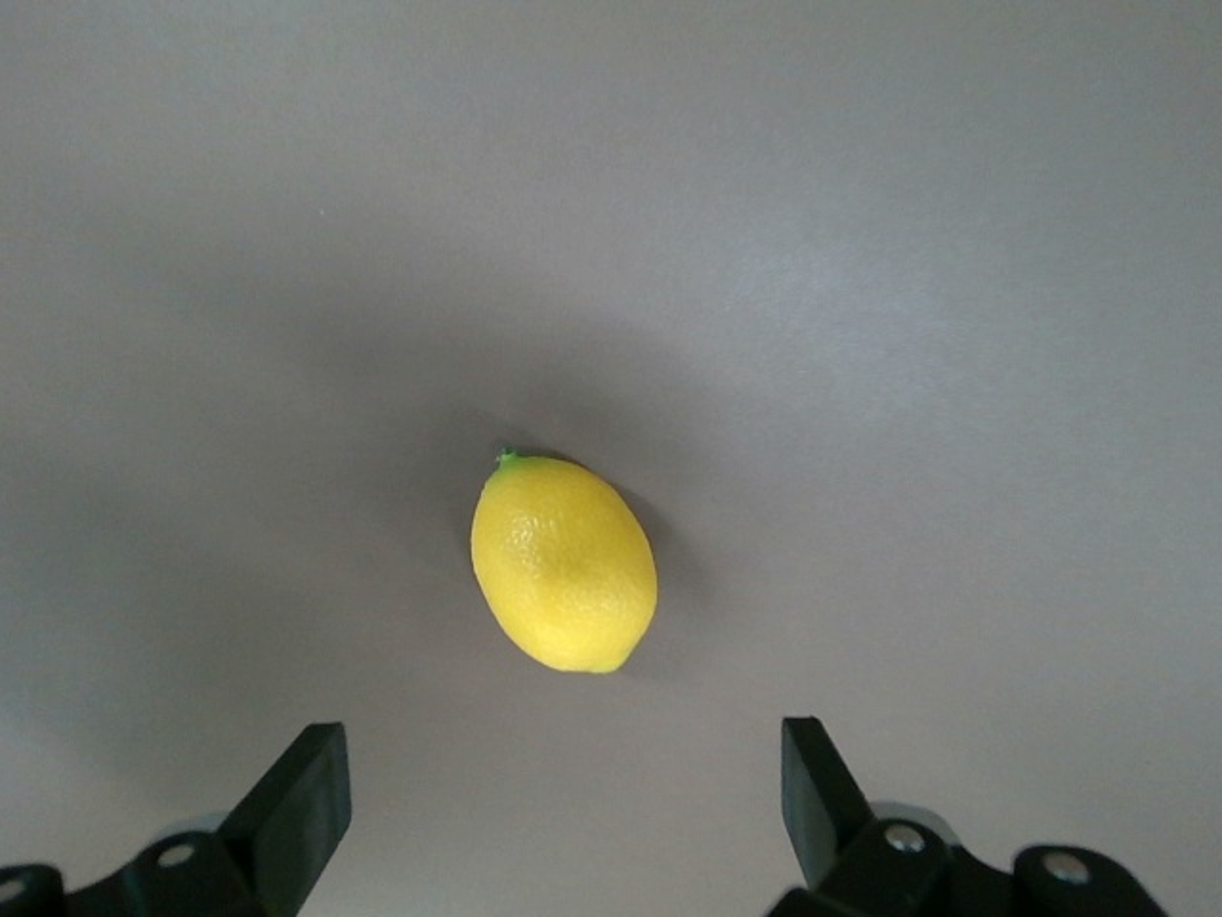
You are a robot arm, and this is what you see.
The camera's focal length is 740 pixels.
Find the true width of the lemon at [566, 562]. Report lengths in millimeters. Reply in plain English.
77 mm
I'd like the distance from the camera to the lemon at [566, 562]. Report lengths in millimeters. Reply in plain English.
About 263 mm from the camera.
